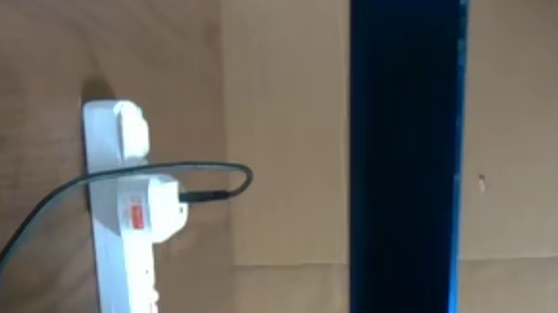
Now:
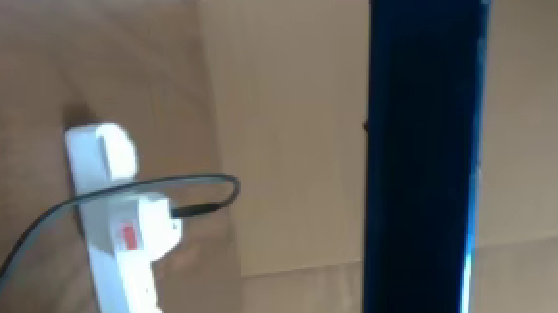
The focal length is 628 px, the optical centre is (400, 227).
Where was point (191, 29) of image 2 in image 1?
[211, 14]
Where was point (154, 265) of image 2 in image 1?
[156, 247]
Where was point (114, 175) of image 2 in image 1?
[127, 153]
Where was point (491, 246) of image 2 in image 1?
[485, 260]
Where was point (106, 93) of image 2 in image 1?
[125, 70]
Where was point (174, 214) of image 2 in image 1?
[182, 197]
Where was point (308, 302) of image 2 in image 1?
[300, 298]
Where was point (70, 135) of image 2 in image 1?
[87, 109]
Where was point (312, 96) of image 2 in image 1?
[324, 94]
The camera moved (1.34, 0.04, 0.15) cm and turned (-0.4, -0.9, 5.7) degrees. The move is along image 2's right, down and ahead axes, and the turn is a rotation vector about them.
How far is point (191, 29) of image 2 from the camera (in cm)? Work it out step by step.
Same point in image 1: (211, 14)
Lens distortion: small
Without the rotation = (211, 14) rotated by (0.4, 0.9, -5.7) degrees = (201, 29)
Shift in x = 201 - 191 = 10 px
Pixels from centre = 201 - 400 = -199 px
Depth = (focal length * move right - pixels from centre * move ahead) / shift = (628 * 1.34 - (-199) * 0.15) / 10 = (841.52 - (-29.85)) / 10 = 871.37 / 10 = 87.1 cm
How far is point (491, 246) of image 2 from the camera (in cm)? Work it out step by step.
Same point in image 1: (485, 260)
Lens distortion: small
Without the rotation = (485, 260) rotated by (0.4, 0.9, -5.7) degrees = (498, 247)
Shift in x = 498 - 491 = 7 px, too small to triangulate
Depth by eye ~ 91.1 cm
